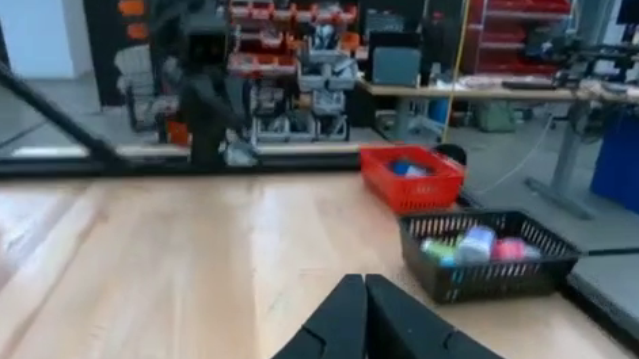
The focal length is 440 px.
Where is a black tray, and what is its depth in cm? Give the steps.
Location: (485, 281)
Edge pixels: (405, 261), (574, 247)
Apparent span = √((574 − 405)² + (261 − 247)²) = 170 px
True span ≈ 16.1 cm
Depth = focal length × true span ÷ apparent span = 440 × 16.1 ÷ 170 = 41.7 cm
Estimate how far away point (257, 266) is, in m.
0.463
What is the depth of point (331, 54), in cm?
205.1
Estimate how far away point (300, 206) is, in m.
0.609
